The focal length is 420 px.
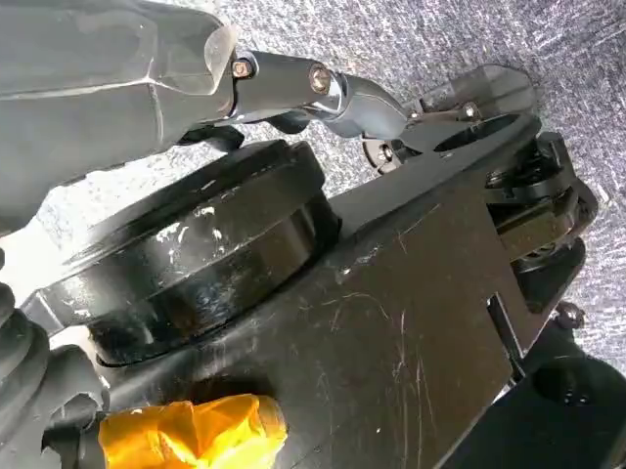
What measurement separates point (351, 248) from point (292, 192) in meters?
0.028

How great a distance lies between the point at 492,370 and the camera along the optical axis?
7.19 inches

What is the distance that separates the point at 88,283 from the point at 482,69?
625 mm

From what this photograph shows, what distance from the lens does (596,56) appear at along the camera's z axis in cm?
56.1

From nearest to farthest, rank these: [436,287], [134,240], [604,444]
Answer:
[134,240] → [436,287] → [604,444]

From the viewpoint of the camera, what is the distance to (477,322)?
0.179m

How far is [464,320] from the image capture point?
17.4cm

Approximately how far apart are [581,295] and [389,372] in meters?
0.727

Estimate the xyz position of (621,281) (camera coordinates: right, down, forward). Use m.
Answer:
(0.503, 0.078, 0.695)

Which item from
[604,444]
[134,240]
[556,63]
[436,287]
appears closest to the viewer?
[134,240]

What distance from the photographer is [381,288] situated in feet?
0.492

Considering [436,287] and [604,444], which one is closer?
[436,287]

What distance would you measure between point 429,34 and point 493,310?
55.7 cm

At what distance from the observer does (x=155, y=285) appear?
0.121 m

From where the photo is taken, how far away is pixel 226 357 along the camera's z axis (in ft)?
0.408

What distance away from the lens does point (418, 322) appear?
0.520 ft

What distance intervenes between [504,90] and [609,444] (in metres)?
0.488

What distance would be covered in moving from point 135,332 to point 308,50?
669 millimetres

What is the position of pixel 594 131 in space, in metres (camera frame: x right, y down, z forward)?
(0.395, -0.145, 0.602)

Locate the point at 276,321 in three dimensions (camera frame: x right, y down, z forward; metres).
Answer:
(-0.011, 0.027, 0.130)

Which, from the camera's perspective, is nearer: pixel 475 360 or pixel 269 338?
pixel 269 338

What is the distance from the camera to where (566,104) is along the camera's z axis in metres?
0.598

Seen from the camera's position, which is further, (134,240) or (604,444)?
(604,444)
